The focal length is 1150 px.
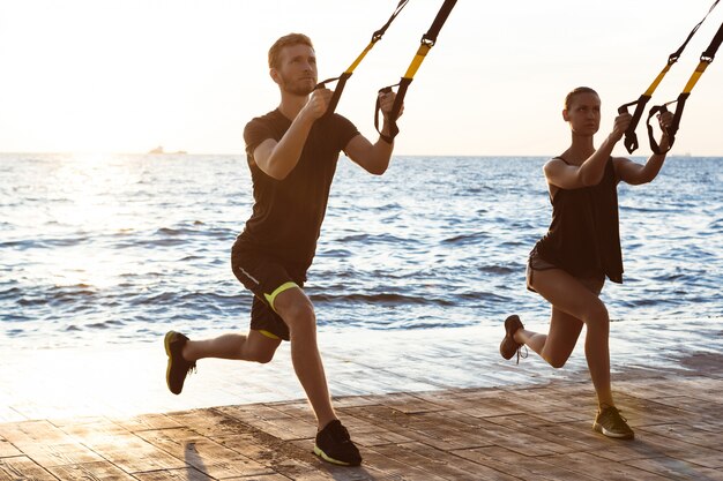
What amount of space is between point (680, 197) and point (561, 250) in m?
51.8

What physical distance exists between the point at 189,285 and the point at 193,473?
41.5 ft

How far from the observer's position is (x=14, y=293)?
16.3 metres

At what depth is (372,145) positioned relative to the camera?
17.7 ft

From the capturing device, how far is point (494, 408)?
6395 mm

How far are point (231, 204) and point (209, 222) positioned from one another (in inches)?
457

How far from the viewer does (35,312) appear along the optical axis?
14641mm

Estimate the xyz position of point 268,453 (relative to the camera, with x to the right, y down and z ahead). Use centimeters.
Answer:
(-43, 98, 526)

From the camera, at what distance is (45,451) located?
5.25 meters

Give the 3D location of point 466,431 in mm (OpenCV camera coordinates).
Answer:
(527, 967, 5785)

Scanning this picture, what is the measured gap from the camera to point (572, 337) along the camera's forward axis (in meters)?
6.30

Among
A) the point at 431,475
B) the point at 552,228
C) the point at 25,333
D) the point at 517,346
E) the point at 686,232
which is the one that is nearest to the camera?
the point at 431,475

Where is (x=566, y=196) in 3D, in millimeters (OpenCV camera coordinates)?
(1075, -230, 6016)

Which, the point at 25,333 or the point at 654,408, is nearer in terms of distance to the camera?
the point at 654,408

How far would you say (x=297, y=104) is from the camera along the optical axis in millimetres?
5574

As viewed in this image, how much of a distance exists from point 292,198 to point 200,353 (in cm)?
126

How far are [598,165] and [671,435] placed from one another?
142 centimetres

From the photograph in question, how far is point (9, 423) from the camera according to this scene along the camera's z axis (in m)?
5.85

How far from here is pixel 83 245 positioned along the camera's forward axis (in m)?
26.7

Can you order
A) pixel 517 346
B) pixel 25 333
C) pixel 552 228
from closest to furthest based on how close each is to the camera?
pixel 552 228, pixel 517 346, pixel 25 333

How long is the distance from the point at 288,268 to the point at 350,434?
90cm

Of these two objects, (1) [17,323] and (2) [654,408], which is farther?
(1) [17,323]

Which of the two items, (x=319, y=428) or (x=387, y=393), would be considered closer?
(x=319, y=428)
